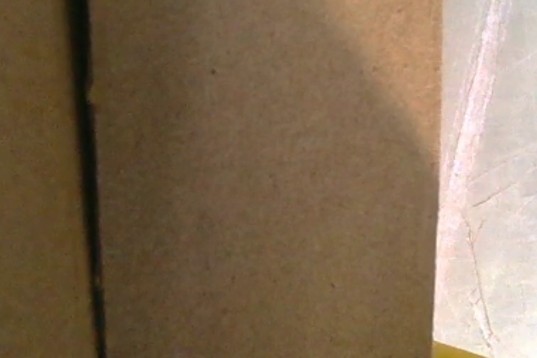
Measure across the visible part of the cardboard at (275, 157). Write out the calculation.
True span ≈ 3.8 cm
Edge pixels: (99, 157), (435, 157)
Span in the image = 435 − 99 = 336 px
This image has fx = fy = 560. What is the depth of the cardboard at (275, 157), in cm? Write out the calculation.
Depth = focal length × true span ÷ span in the image = 560 × 3.8 ÷ 336 = 6.3 cm
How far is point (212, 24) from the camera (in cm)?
6.0
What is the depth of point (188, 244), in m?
0.063
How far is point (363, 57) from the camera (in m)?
0.063
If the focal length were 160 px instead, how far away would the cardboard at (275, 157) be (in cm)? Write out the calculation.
Depth = focal length × true span ÷ span in the image = 160 × 3.8 ÷ 336 = 1.8 cm
